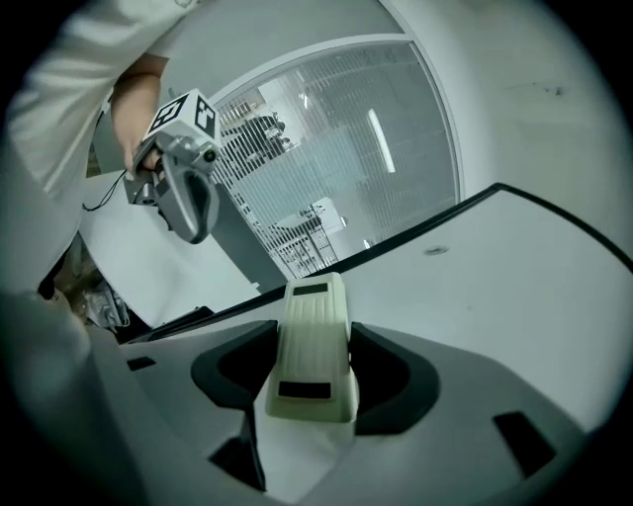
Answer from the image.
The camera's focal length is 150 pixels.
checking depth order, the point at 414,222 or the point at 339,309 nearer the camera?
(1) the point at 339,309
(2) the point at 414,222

1

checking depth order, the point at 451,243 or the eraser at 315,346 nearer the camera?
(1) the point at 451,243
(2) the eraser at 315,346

2

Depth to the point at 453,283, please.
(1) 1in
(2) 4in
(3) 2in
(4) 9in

2

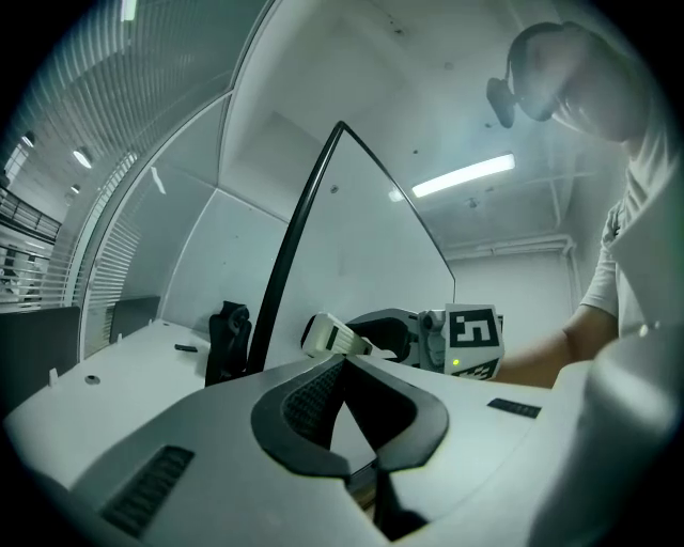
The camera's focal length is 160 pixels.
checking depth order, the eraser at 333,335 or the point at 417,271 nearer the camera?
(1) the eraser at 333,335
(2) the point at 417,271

1

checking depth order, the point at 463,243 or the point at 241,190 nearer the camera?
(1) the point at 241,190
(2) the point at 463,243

1

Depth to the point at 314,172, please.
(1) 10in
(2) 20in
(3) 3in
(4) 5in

1

